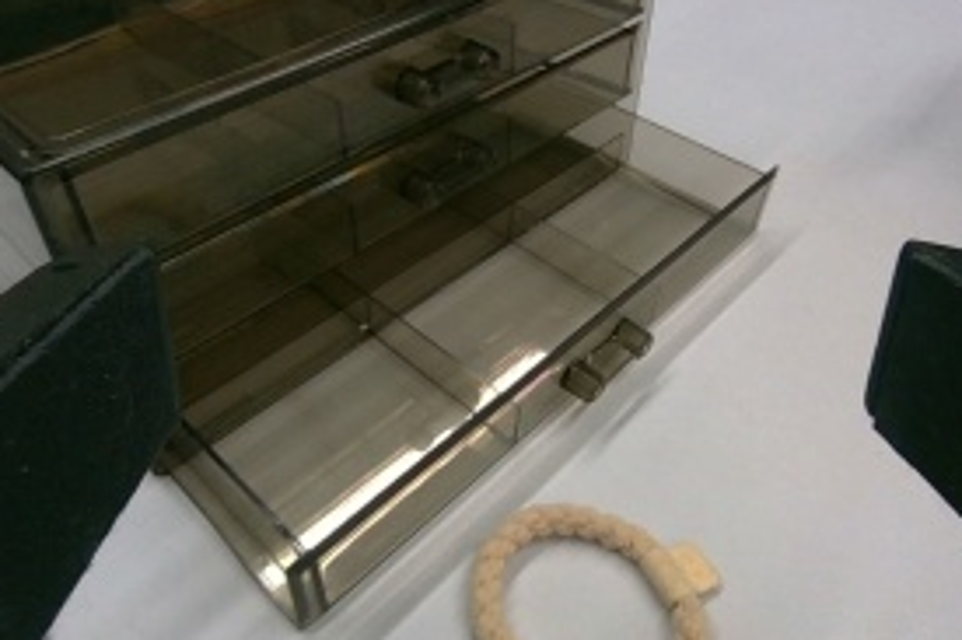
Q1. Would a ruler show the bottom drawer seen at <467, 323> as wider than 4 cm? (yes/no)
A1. yes

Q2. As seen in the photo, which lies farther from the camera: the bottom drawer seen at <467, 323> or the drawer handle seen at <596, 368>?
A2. That's the bottom drawer.

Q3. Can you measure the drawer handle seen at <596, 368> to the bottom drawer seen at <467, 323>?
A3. Best guess: 0.055 m.

